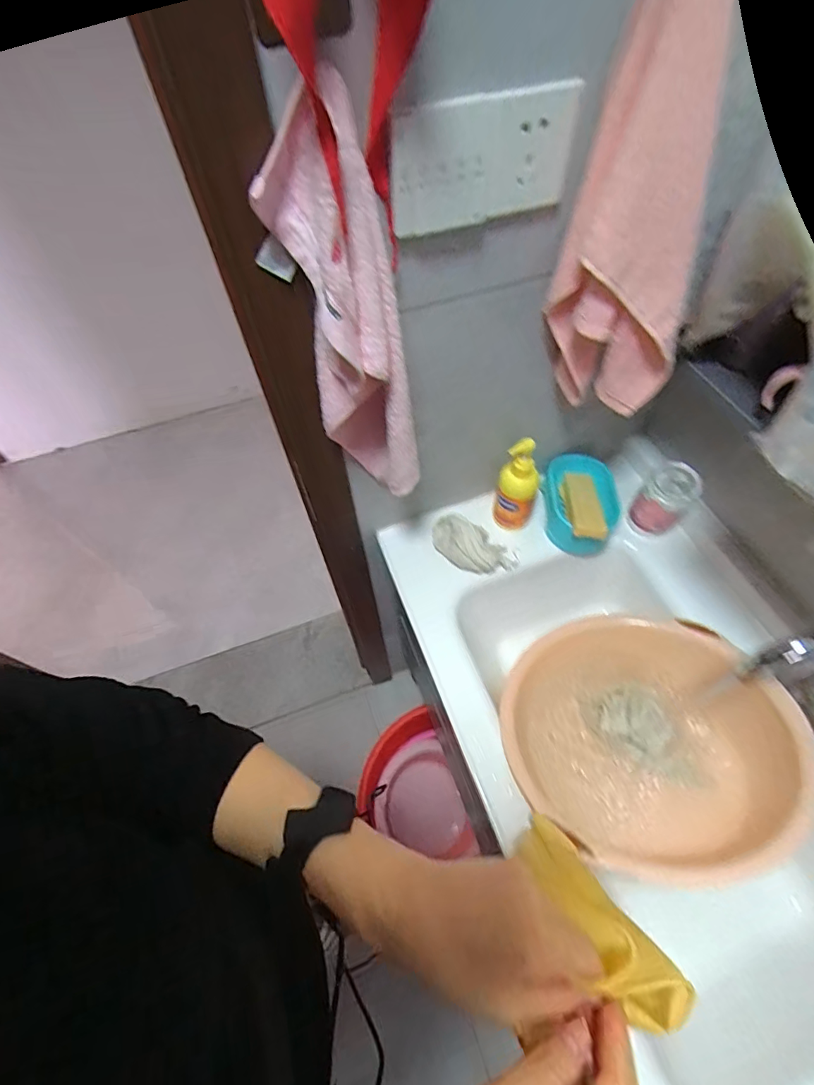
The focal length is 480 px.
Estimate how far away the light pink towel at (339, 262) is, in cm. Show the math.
Edges: (290, 95), (403, 496)
Actual size ≈ 40.7 cm
Apparent size = √((403 - 290)² + (496 - 95)²) = 417 px
Depth = focal length · actual size / apparent size = 480 · 40.7 / 417 = 46.8 cm
